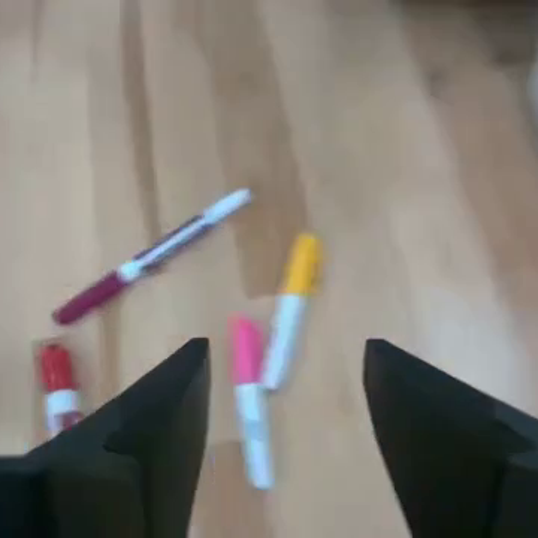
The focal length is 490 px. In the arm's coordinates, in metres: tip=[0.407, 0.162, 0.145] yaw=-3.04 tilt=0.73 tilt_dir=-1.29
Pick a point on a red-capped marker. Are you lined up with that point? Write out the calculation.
Red-capped marker: at (65, 411)
Spot straight below the gripper: (311, 409)
Gap right in the picture: about -0.130 m
Gap up in the picture: about -0.001 m
Picture right, in the arm's axes = (cos(yaw), sin(yaw)) = (cos(-3.04), sin(-3.04)) = (-0.995, -0.101)
Picture up, in the arm's axes = (-sin(yaw), cos(yaw)) = (0.101, -0.995)
Move = gap right * picture right + gap up * picture up = -0.130 * (-0.995, -0.101) + (-0.001) * (0.101, -0.995) = (0.129, 0.014) m
Target = tip + move = (0.407, 0.162) + (0.129, 0.014) = (0.536, 0.176) m
Length of the move = sqrt(0.129^2 + 0.014^2) = 0.130 m
Lined up (within 0.02 m)? 0.130 >= 0.02, so no
